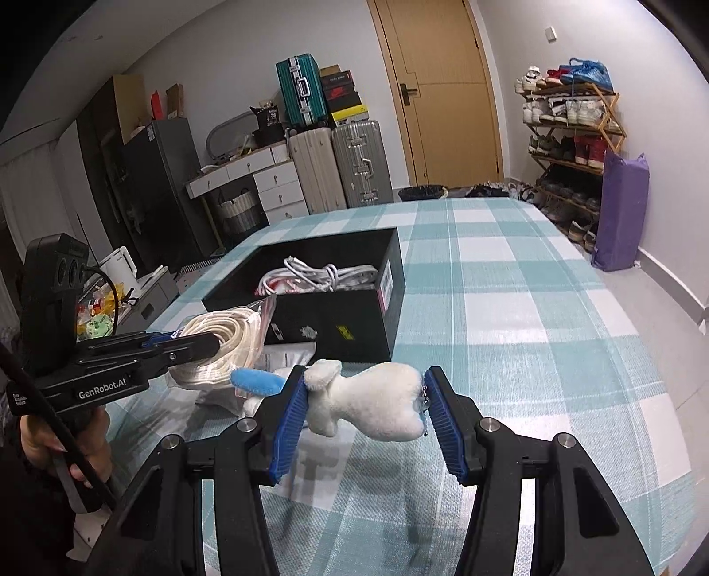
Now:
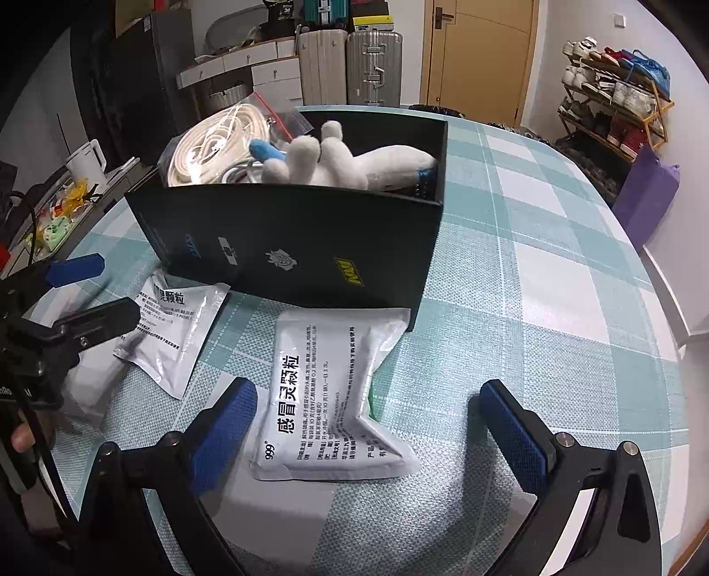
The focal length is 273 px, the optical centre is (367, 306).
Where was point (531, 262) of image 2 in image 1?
[478, 303]
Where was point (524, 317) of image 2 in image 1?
[469, 341]
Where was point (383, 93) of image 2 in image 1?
[374, 183]
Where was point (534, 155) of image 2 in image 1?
[494, 214]
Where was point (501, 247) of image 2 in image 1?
[453, 300]
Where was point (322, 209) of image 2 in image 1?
[324, 301]
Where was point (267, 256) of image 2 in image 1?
[300, 331]
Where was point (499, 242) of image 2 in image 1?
[452, 297]
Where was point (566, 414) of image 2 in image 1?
[506, 393]
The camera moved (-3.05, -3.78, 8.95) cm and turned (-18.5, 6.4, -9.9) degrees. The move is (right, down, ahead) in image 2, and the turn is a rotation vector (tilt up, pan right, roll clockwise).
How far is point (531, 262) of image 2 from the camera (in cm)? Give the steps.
Match in image 1: (478, 303)
Lens distortion: too large to triangulate
Estimated depth ≈ 17.0 cm
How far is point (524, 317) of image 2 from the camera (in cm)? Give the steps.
Match in image 1: (469, 341)
Lens distortion: too large to triangulate
Estimated depth ≈ 14.2 cm
